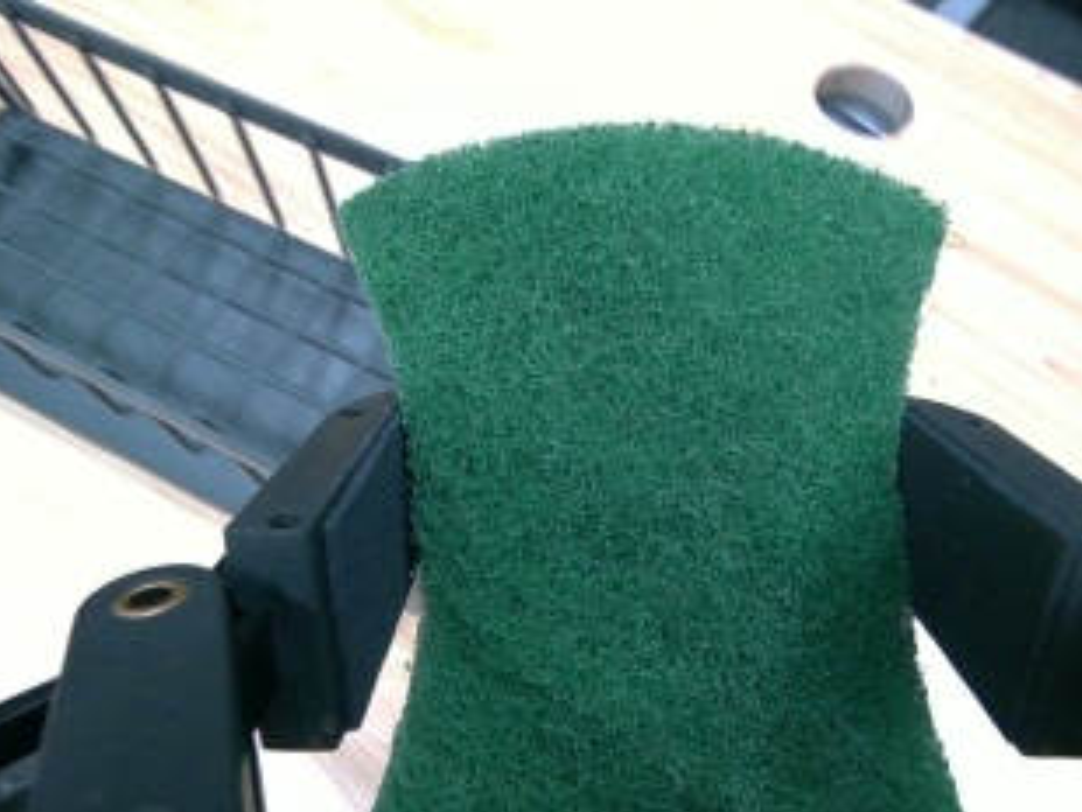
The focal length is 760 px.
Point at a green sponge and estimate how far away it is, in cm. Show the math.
Position in the image: (646, 285)
Endpoints: (413, 493), (889, 477)
Apparent size = sqrt((889 - 413)^2 + (493 - 477)^2) = 476 px
Actual size ≈ 5.4 cm
Distance from the camera = focal length * actual size / apparent size = 760 * 5.4 / 476 = 8.6 cm
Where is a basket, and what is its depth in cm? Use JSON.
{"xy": [99, 250], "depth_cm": 27.4}
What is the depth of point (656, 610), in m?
0.081
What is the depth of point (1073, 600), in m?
0.067
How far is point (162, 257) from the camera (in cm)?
27.5
